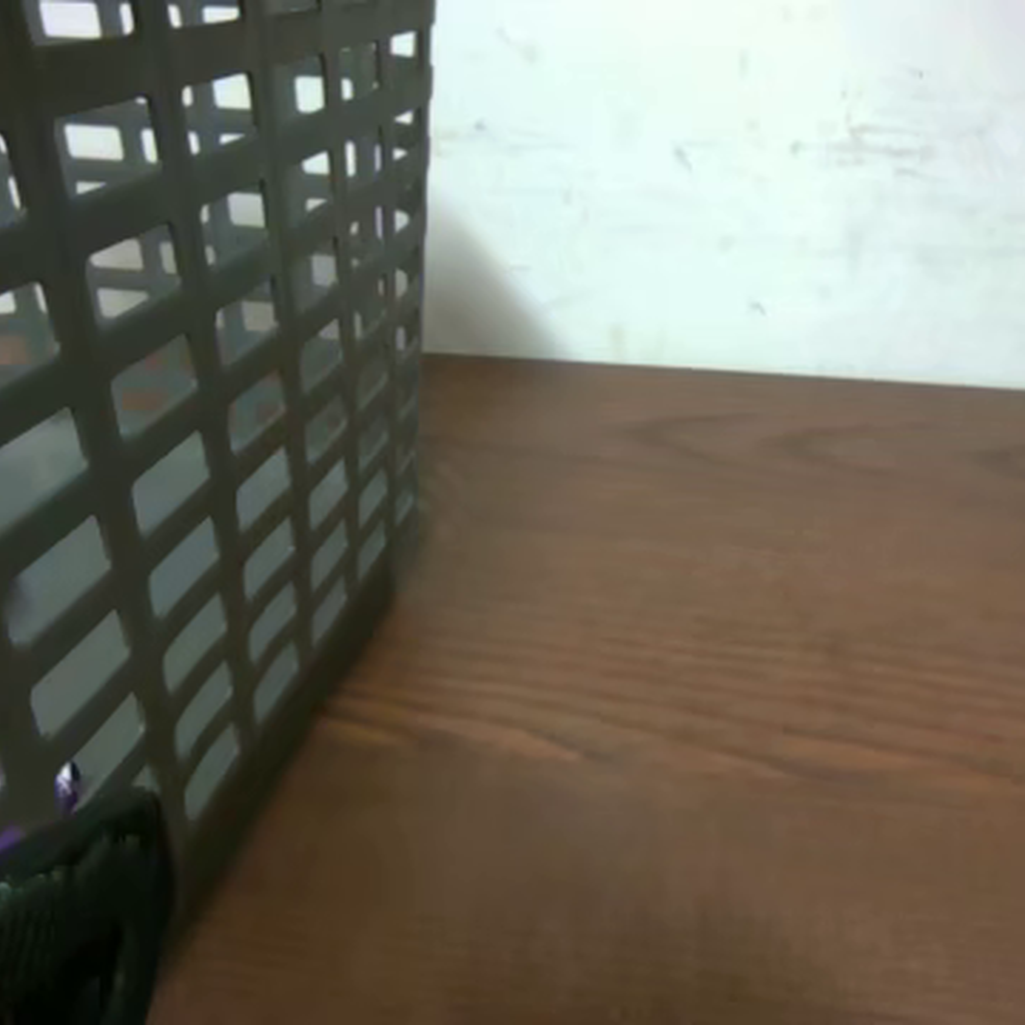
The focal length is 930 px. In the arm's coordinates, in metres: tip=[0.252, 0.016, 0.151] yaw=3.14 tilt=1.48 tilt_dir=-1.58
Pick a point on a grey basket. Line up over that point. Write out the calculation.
Grey basket: pixel (61, 203)
Where the gripper would land: below the image
Error right in the image ≈ -0.087 m
Error up in the image ≈ 0.086 m
Image right, in the arm's axes = (cos(yaw), sin(yaw)) = (cos(3.14), sin(3.14)) = (-1.000, 0.002)
Image up, in the arm's axes = (-sin(yaw), cos(yaw)) = (-0.002, -1.000)
Move = error right × image right + error up × image up = -0.087 × (-1.000, 0.002) + 0.086 × (-0.002, -1.000) = (0.087, -0.086) m
Target = tip + move = (0.252, 0.016) + (0.087, -0.086) = (0.339, -0.070) m
Length of the move = √(0.087² + (-0.086)²) = 0.122 m
Lined up before moving (within 0.02 m)? 0.122 ≥ 0.02, so no
